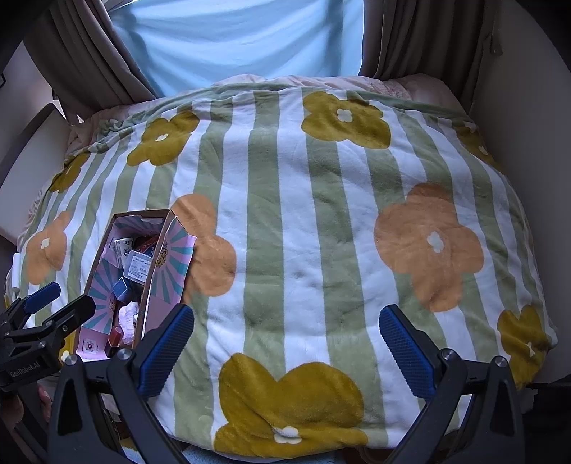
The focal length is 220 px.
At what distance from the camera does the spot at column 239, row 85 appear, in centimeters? Estimated at 60.6 cm.
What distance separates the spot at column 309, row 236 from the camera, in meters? I'd say 0.420 m.
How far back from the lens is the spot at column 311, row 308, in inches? Approximately 14.0 in.
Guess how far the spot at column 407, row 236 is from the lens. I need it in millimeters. Its depth is about 397 mm.
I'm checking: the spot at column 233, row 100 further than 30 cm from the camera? Yes.
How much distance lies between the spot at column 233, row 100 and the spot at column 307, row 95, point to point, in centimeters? It comes to 23.0 cm.
